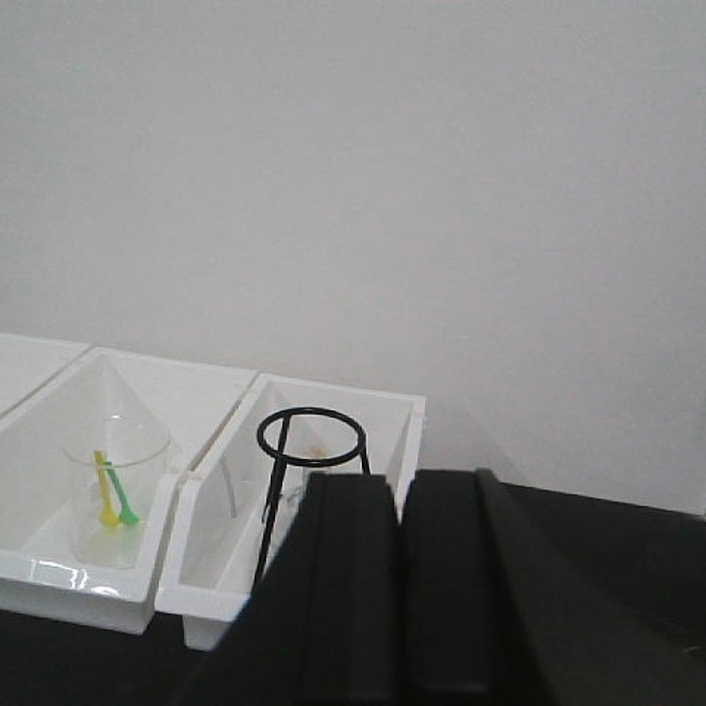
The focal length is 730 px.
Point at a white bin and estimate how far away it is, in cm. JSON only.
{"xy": [2, 525], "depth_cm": 54.6}
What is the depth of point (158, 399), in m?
0.684
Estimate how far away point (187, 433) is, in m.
0.687
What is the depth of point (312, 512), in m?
0.101
